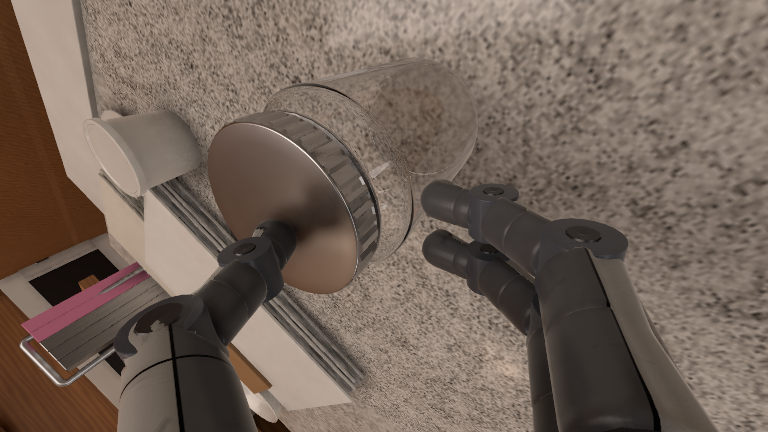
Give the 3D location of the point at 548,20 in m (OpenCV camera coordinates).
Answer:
(0.097, -0.116, 0.177)

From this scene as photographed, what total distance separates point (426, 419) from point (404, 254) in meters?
0.34

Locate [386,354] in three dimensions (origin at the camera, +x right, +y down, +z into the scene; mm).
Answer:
(4, 210, 455)

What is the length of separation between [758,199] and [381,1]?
0.26 metres

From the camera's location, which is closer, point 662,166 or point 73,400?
point 662,166

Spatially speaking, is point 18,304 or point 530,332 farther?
point 18,304

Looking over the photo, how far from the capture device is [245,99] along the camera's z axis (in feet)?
1.11

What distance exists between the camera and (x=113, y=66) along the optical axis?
442mm

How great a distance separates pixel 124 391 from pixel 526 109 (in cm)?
23.5

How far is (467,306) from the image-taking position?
32.3cm

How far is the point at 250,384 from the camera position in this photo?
28.27 inches

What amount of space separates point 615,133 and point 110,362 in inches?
101.24

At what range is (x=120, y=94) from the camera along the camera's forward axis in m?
0.47

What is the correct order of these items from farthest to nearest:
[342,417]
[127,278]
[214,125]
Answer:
[127,278] → [342,417] → [214,125]

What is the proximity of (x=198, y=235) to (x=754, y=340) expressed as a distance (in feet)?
2.04

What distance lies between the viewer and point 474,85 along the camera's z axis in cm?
21.4

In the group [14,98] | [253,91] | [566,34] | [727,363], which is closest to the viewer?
[566,34]

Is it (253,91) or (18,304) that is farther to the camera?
(18,304)

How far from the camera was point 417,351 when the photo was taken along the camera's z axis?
410 mm

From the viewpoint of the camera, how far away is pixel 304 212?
11.9 cm

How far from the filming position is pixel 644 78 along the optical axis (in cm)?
16.9

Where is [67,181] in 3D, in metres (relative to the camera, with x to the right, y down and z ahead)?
(-1.625, -0.177, 1.537)

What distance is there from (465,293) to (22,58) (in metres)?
1.61
